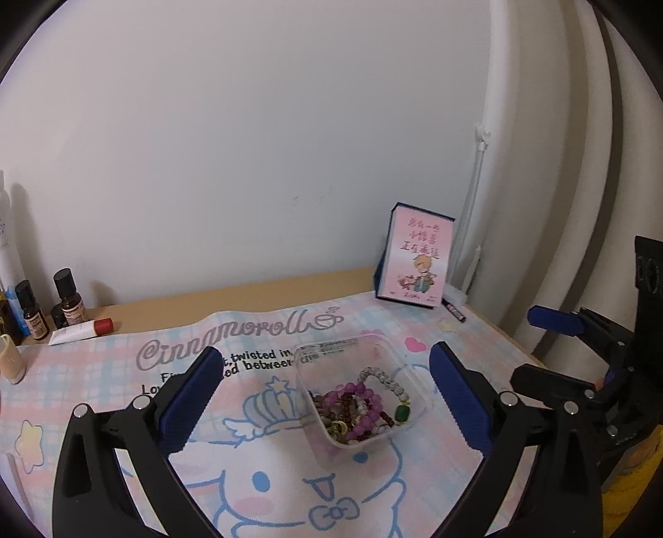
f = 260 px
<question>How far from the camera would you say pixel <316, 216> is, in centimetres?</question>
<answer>42.2 cm</answer>
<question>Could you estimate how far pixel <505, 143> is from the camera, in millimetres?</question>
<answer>499 mm</answer>
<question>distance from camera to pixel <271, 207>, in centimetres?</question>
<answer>37.3 cm</answer>
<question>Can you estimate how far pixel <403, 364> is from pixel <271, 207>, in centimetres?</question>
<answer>29.2 cm</answer>
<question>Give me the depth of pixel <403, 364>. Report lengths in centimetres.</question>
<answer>29.5 cm</answer>
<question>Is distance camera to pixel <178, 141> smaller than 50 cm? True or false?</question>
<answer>true</answer>
